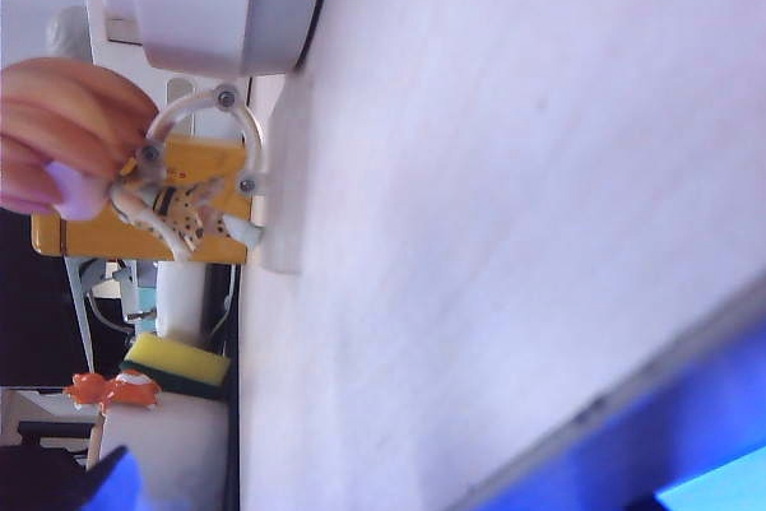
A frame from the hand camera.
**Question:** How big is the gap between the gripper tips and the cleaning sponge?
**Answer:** Roughly 36.6 centimetres

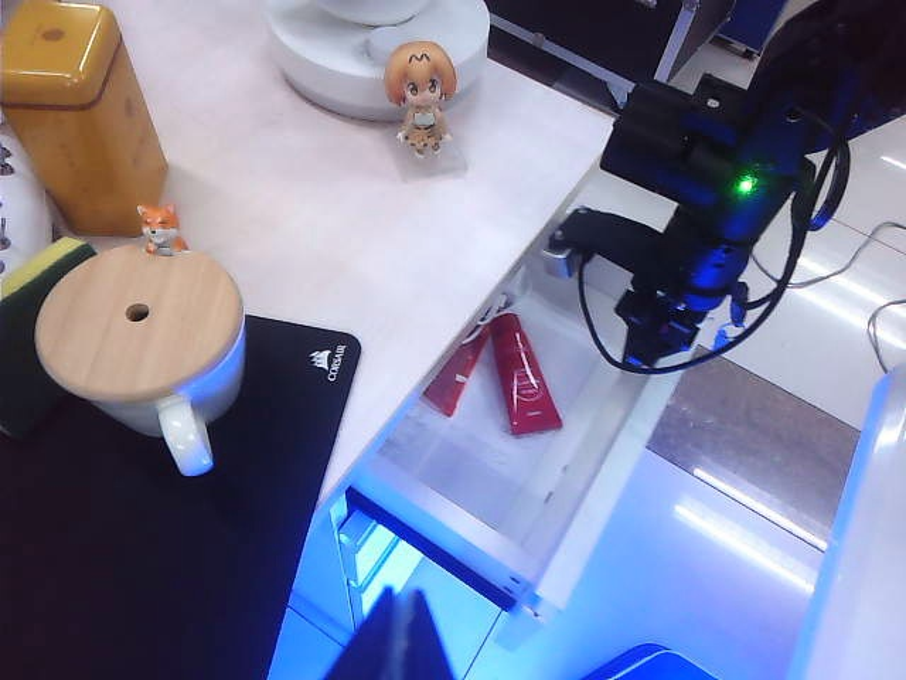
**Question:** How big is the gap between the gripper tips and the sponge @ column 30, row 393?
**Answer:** Roughly 37.7 centimetres

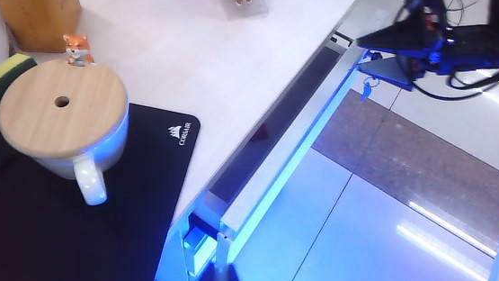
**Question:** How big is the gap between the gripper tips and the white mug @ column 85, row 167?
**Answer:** Roughly 27.7 centimetres

